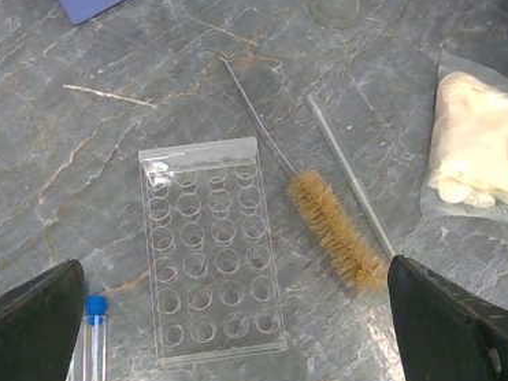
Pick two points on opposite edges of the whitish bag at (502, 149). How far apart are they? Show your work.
Physical span ≈ 9.7 cm
Endpoints: (498, 220), (506, 80)
Span in pixels = sqrt((506 - 498)^2 + (220 - 80)^2) = 140 px
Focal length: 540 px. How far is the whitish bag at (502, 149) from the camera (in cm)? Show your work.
Distance from the camera = focal length * physical span / span in pixels = 540 * 9.7 / 140 = 37.4 cm
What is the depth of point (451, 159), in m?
0.358
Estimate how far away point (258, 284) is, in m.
0.347
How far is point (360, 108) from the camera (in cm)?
38.6
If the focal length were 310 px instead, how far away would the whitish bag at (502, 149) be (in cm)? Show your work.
Distance from the camera = focal length * physical span / span in pixels = 310 * 9.7 / 140 = 21.5 cm
